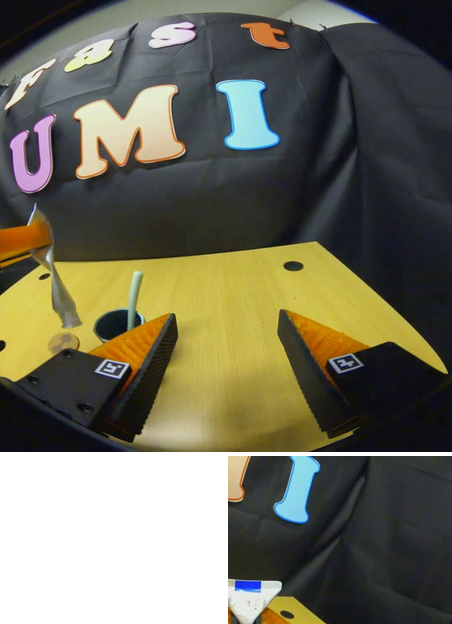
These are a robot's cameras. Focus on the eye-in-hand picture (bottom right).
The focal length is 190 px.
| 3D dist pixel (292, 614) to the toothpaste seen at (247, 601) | 0.574 m |
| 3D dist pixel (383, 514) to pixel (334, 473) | 0.332 m |
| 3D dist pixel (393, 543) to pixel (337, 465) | 0.478 m |
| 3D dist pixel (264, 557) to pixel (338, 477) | 0.520 m |
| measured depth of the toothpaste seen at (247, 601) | 0.110 m |
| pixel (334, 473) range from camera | 0.775 m |
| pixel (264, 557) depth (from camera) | 0.605 m |
